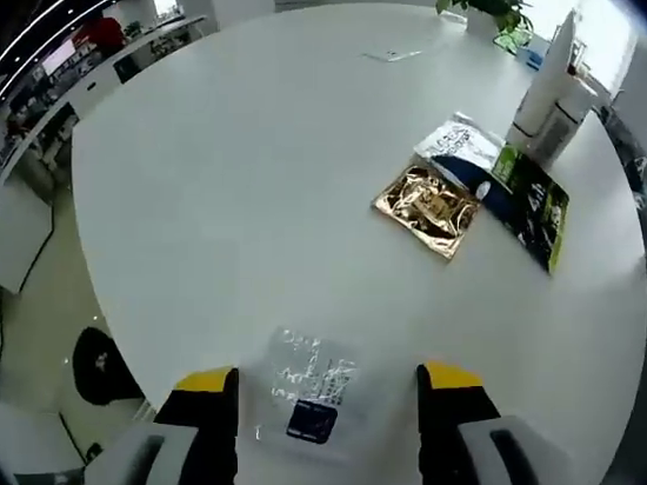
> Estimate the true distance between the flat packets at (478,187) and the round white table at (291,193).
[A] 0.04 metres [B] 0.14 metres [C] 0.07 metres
B
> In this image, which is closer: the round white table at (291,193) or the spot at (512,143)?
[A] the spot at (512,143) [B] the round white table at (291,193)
B
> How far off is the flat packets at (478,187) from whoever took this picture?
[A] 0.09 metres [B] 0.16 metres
B
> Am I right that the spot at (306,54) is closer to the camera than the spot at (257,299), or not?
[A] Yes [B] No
B
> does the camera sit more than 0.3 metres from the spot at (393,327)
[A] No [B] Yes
A
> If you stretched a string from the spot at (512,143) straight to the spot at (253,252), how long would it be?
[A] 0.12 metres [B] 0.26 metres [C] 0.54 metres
B
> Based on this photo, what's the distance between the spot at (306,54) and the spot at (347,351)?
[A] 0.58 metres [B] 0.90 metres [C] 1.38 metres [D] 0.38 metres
D
